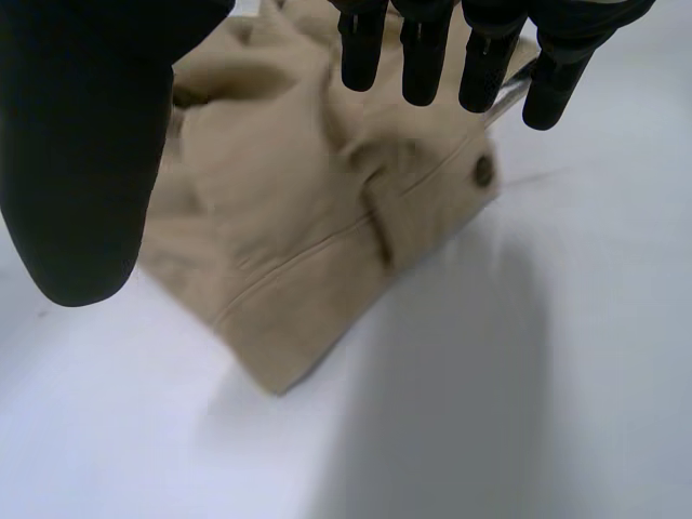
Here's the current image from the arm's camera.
distance camera pixel x=533, y=498
Use inches. A rough figure will do. Spell it out.
Answer: Seven inches
At what distance from the camera does the dark button at x=483, y=170 appear? Use inches. A rough figure will do. Spell it out.
Answer: Ten inches
Which is the closer of the two, pixel x=324, y=461 or pixel x=686, y=236?
Answer: Pixel x=324, y=461
Report the depth value at pixel x=242, y=313. Use inches. A rough figure will do. Spell it out.
Answer: Eight inches
How far does pixel x=686, y=373 lie from the point of view of this shot? Use inches. A rough figure will do. Spell it out.
Answer: Seven inches
